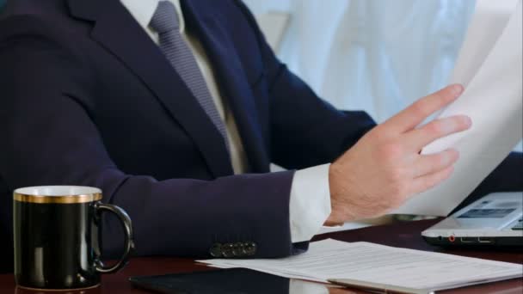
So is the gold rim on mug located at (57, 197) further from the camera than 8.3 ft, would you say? No.
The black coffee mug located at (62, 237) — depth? 3.8 ft.
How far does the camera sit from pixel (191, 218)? 4.3 ft.
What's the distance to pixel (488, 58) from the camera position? 4.5 ft.
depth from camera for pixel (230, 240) 4.3 ft.
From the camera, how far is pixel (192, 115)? 5.3 ft.
